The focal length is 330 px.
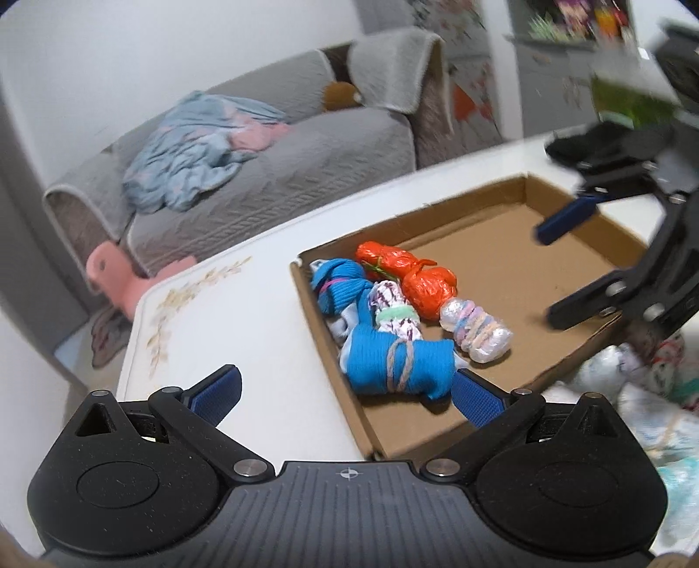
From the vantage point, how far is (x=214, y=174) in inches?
41.09

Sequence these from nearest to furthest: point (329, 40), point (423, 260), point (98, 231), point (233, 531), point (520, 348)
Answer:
point (233, 531) < point (520, 348) < point (423, 260) < point (98, 231) < point (329, 40)

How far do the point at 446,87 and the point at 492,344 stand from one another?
1293mm

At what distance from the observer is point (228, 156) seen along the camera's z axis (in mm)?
1096

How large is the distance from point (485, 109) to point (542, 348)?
1.701m

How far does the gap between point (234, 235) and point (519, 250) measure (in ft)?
3.292

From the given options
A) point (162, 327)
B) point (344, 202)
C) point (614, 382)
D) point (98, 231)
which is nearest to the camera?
point (614, 382)

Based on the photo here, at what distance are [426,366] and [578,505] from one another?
0.582 feet

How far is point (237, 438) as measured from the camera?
0.253 m

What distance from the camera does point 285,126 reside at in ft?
4.462

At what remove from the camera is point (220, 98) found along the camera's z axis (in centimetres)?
125.4

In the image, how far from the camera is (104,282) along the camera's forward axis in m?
0.777

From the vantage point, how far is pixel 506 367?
23.2 cm

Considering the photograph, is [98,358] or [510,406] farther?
[98,358]

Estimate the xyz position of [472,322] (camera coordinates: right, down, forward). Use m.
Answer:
(0.097, 0.019, 0.241)

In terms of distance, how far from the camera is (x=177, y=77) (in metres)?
1.203

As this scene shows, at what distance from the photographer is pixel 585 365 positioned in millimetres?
181

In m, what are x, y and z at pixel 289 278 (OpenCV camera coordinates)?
(-0.071, -0.023, 0.400)

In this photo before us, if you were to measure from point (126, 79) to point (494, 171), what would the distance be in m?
1.730

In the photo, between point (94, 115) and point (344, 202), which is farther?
point (94, 115)

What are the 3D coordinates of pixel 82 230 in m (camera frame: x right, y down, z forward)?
(-0.957, -0.243, 0.877)

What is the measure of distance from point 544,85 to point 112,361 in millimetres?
2348
